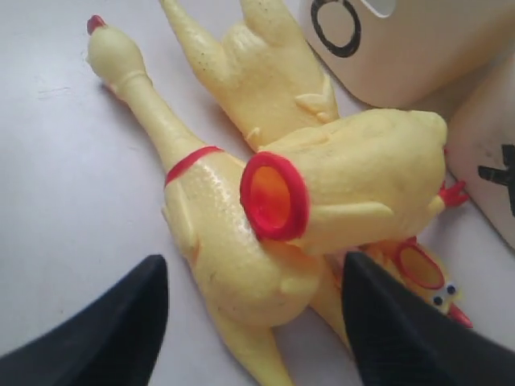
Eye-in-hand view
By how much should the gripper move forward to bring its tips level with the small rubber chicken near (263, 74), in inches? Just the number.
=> 8.5
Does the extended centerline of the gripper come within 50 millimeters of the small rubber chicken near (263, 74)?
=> yes
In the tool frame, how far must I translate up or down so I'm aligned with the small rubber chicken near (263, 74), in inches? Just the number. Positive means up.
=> 1.5
